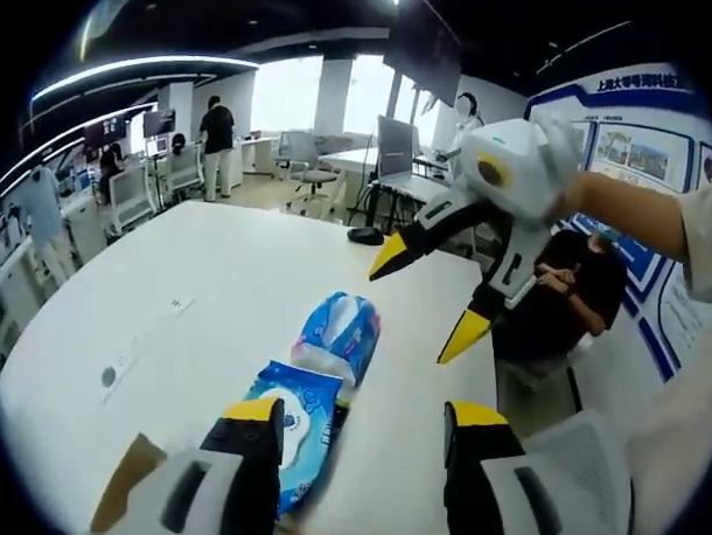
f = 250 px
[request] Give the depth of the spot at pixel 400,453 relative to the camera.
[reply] about 9.0 inches
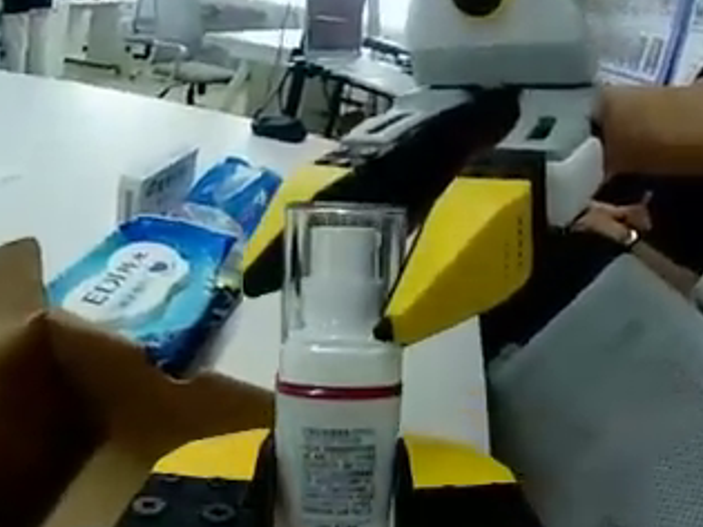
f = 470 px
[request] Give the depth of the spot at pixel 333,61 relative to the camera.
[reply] about 41.1 inches
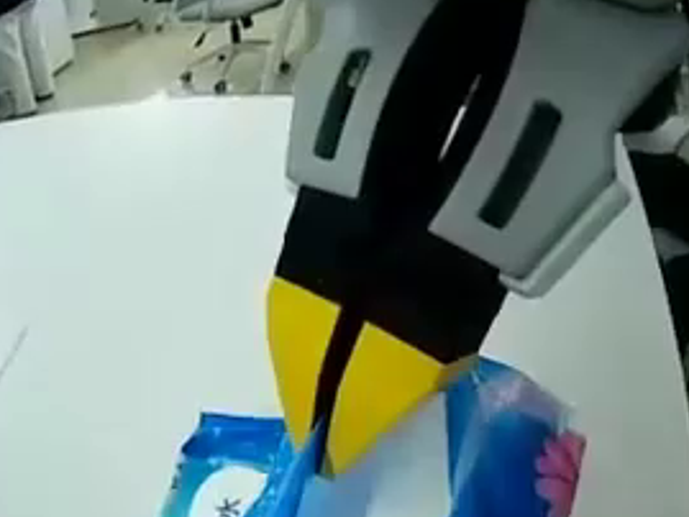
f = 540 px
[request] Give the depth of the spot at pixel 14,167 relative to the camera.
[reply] about 27.6 inches
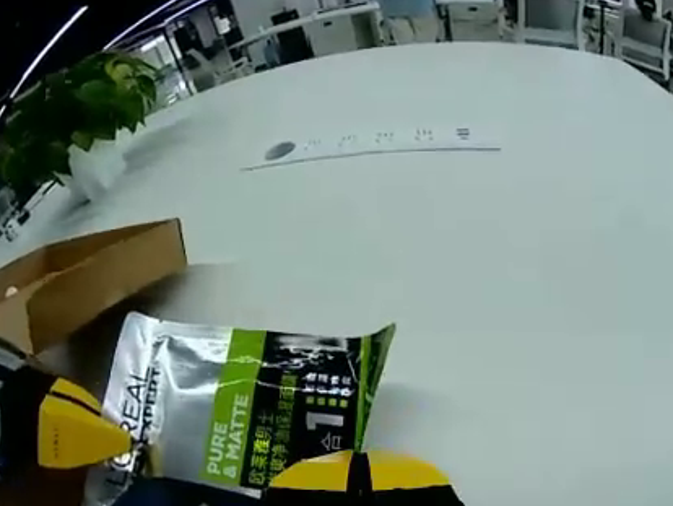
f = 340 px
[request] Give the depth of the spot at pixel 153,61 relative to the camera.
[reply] about 186.7 inches
